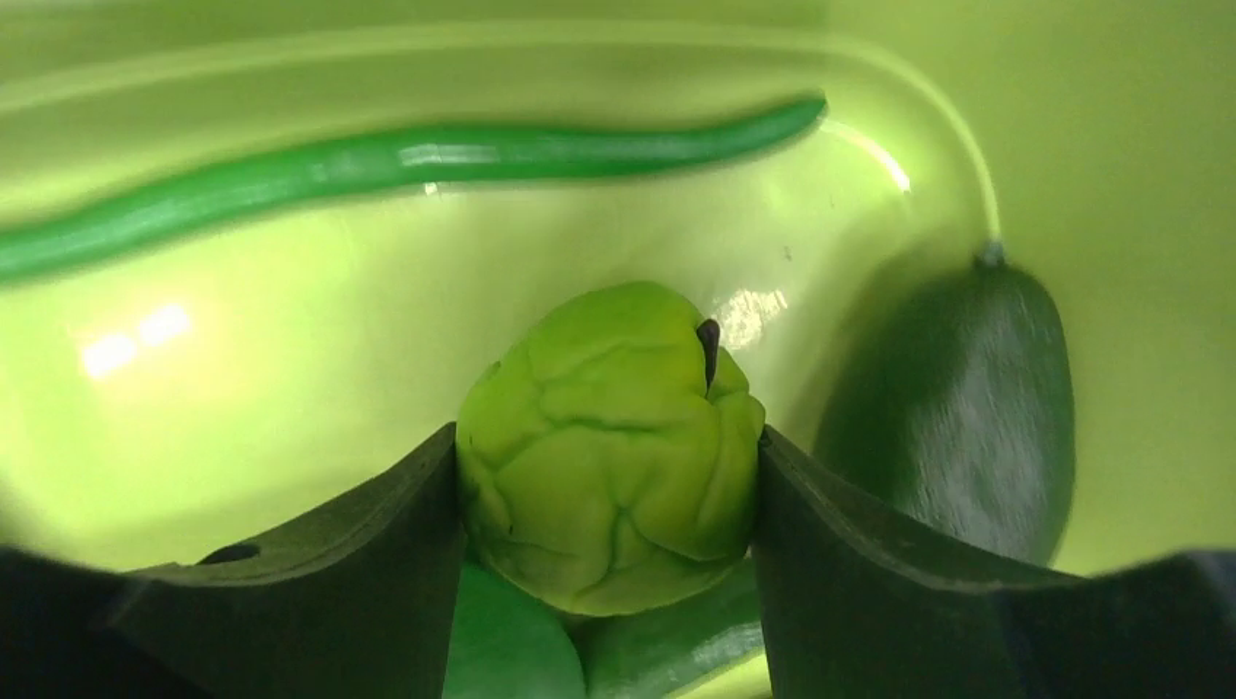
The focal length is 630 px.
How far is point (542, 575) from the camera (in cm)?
11.4
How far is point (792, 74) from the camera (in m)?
0.14
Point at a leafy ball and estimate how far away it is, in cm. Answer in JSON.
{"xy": [605, 428], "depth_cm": 10.8}
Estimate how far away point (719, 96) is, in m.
0.14
